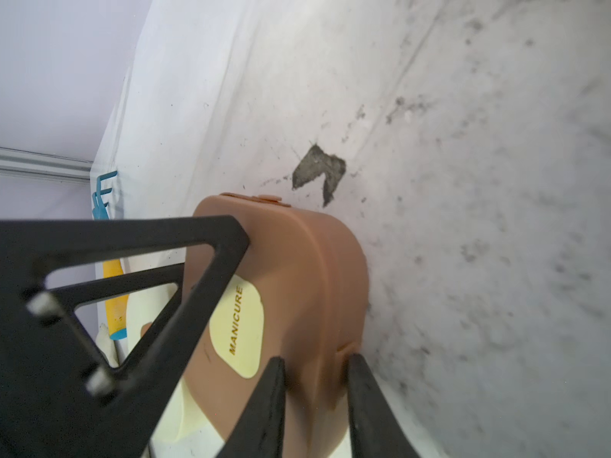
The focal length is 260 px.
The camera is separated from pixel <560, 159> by 64 mm.
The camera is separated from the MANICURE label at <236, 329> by 118 mm.
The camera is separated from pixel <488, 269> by 75 mm.
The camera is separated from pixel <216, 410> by 129 mm.
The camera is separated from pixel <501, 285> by 73 mm.
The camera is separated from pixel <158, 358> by 73 mm.
